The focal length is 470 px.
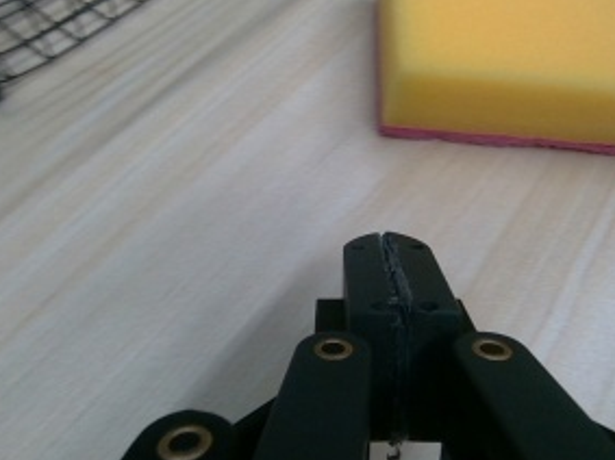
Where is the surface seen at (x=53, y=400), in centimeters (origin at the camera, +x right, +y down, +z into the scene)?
(-6.1, 4.1, 11.7)

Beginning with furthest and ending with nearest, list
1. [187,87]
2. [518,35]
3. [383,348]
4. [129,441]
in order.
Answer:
[187,87], [518,35], [129,441], [383,348]

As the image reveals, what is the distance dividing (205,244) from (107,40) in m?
0.087

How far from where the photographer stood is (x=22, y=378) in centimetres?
11.9

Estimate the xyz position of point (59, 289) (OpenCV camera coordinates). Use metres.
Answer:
(-0.066, 0.016, 0.129)

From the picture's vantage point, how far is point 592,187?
150 millimetres

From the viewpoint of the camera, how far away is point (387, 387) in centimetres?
7.6

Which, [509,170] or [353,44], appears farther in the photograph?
[353,44]

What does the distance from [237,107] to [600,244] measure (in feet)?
0.408

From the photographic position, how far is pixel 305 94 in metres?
0.162

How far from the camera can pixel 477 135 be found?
0.494 ft

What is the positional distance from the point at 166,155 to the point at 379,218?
0.225 ft

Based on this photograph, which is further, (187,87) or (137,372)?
(187,87)

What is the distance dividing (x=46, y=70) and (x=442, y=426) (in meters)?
0.162

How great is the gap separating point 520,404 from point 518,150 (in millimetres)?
119

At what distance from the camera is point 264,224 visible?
140 mm

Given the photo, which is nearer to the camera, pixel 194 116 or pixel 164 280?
pixel 164 280

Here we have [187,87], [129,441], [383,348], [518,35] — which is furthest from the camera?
[187,87]

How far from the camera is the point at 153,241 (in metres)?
0.136

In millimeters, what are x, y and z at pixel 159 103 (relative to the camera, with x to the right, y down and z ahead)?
(-48, -41, 157)

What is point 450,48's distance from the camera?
13.3 centimetres

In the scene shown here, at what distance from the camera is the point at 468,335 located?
7.3 centimetres
